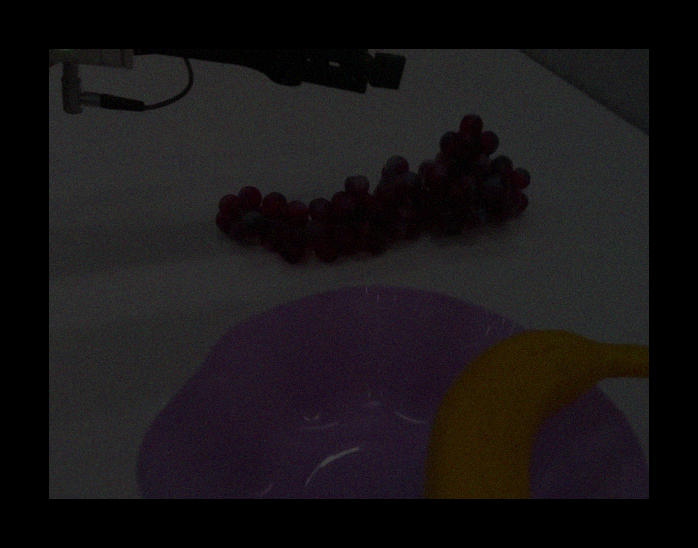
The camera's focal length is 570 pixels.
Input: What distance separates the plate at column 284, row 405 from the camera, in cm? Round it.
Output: The camera is separated from the plate at column 284, row 405 by 29cm.
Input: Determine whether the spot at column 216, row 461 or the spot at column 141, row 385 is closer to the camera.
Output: Of the spot at column 141, row 385 and the spot at column 216, row 461, the one nearer the lens is the spot at column 216, row 461.
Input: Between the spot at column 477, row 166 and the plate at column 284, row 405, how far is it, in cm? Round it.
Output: The straight-line distance between the plate at column 284, row 405 and the spot at column 477, row 166 is 24cm.
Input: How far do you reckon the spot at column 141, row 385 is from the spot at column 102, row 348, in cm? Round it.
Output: From the spot at column 141, row 385 to the spot at column 102, row 348 it is 4cm.
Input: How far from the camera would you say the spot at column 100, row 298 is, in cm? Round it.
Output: The spot at column 100, row 298 appears at a camera distance of 36cm.
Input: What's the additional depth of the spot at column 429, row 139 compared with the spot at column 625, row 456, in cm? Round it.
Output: Along the viewing axis, the spot at column 429, row 139 lies beyond the spot at column 625, row 456 by 31cm.
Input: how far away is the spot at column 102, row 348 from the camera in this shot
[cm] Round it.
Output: In camera coordinates, the spot at column 102, row 348 has a depth of 33cm.
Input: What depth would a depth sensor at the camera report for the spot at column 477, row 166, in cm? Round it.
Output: From where the picture was taken, the spot at column 477, row 166 is about 42cm away.
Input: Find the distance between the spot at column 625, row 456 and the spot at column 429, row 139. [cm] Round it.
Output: The spot at column 625, row 456 and the spot at column 429, row 139 sit about 38cm from each other.
